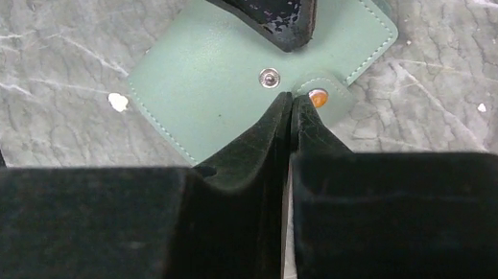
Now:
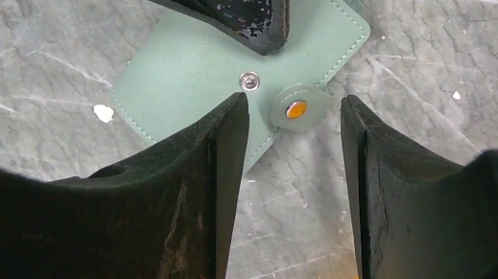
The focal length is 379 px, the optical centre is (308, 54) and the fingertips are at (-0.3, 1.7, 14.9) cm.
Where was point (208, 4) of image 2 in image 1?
out of view
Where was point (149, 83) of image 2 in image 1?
[166, 74]
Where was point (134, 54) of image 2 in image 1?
[153, 43]
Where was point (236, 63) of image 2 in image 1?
[257, 59]
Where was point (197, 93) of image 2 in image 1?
[214, 86]
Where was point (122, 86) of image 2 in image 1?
[139, 76]
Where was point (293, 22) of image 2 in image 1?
[319, 19]
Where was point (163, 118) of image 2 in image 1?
[179, 110]
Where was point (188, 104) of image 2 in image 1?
[204, 97]
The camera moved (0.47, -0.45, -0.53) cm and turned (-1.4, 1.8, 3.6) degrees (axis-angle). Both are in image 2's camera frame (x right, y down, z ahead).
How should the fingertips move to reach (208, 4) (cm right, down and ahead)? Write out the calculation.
Same point in image 1: out of view, so can't triangulate
Depth ~ 13.3 cm
Right of the camera = (x - centre x) * depth / focal length = (208 - 308) * 13.3 / 379 = -3.5 cm
Down from the camera = (y - centre y) * depth / focal length = (4 - 54) * 13.3 / 379 = -1.8 cm
Offset = (right, down, depth) - fingertips = (-3.5, -1.8, 13.3) - (-0.3, 1.7, 14.9) = (-3.2, -3.5, -1.6) cm
Between the fingers? no
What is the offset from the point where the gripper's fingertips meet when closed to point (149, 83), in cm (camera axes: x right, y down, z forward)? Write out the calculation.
Same point in image 1: (166, 74)
Lens distortion: small
Without the rotation = (166, 74) rotated by (1.4, -1.8, -3.6) degrees = (154, 74)
Disparity in y = 74 - 83 = -9 px, too small to triangulate
Depth ~ 16.8 cm
Right of the camera = (x - centre x) * depth / focal length = (149 - 308) * 16.8 / 379 = -7.0 cm
Down from the camera = (y - centre y) * depth / focal length = (83 - 54) * 16.8 / 379 = 1.3 cm
Offset = (right, down, depth) - fingertips = (-7.0, 1.3, 16.8) - (-0.3, 1.7, 14.9) = (-6.7, -0.4, 1.9) cm
Between the fingers? no
